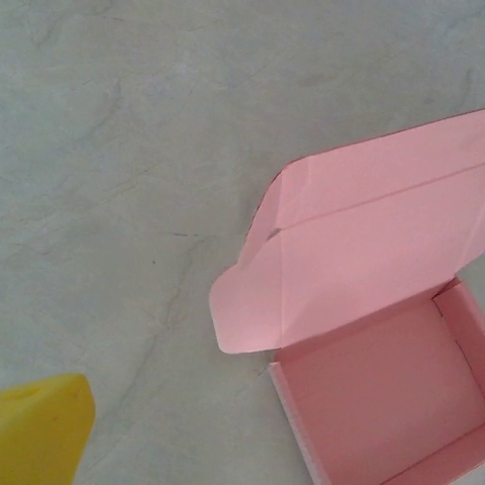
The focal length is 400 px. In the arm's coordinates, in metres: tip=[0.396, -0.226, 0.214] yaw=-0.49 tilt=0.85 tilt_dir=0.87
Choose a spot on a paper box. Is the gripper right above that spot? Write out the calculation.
Paper box: at (364, 232)
Spot straight below the gripper: (224, 396)
Offset right in the image ~ 0.060 m
Offset up in the image ~ 0.079 m
Image right, in the arm's axes = (cos(yaw), sin(yaw)) = (cos(-0.49), sin(-0.49)) = (0.882, -0.471)
Image up, in the arm's axes = (-sin(yaw), cos(yaw)) = (0.471, 0.882)
Move = offset right * image right + offset up * image up = 0.060 * (0.882, -0.471) + 0.079 * (0.471, 0.882) = (0.090, 0.041) m
New position = tip + move = (0.396, -0.226) + (0.090, 0.041) = (0.486, -0.185) m
Length of the move = sqrt(0.090**2 + 0.041**2) = 0.099 m
Lined up (within 0.02 m)? 0.099 >= 0.02, so no
